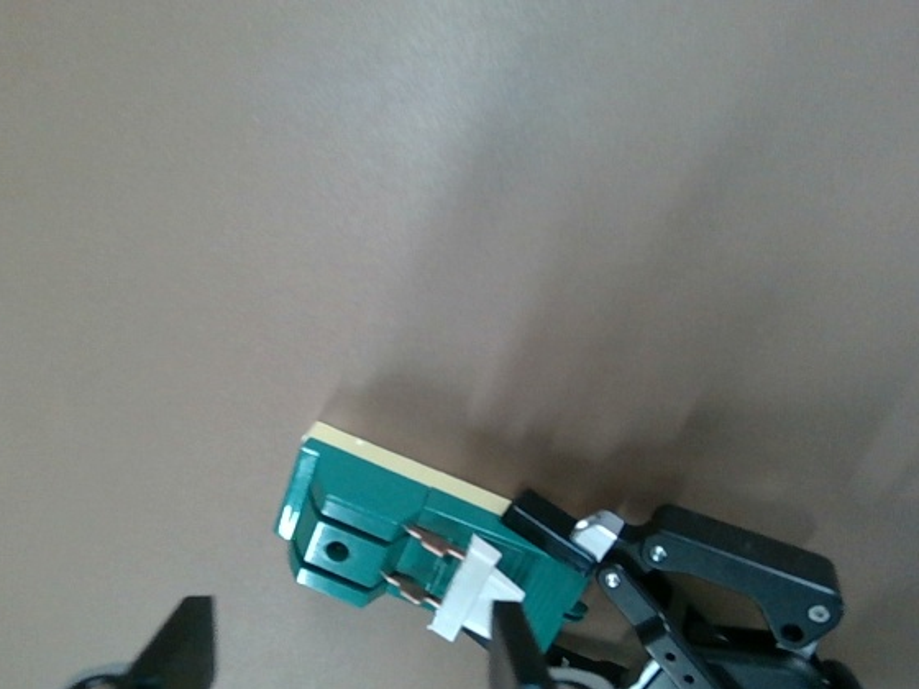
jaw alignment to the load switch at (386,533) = 0.7 cm to the right, 0.4 cm up.
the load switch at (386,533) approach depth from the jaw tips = 6.1 cm.
